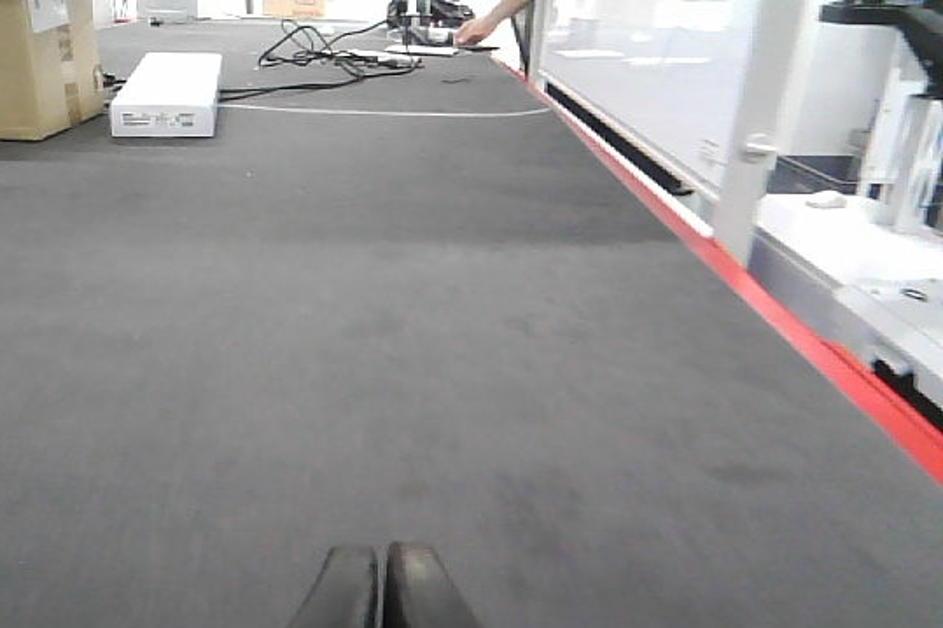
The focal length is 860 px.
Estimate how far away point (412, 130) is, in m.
1.32
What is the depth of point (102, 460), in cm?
45.4
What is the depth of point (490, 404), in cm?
52.2
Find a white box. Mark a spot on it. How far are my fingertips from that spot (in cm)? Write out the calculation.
Where the fingertips would meet: at (385, 606), depth: about 12.0 cm
White box: at (167, 100), depth: about 122.0 cm
Ahead = object depth - fingertip depth = 122.0 - 12.0 = 110.0 cm
Right of the fingertips: about -30.6 cm
Down from the fingertips: about -43.8 cm
Distance = sqrt(ahead^2 + right^2 + down^2) = sqrt(110.0^2 + (-30.6)^2 + (-43.8)^2) = 122.3 cm
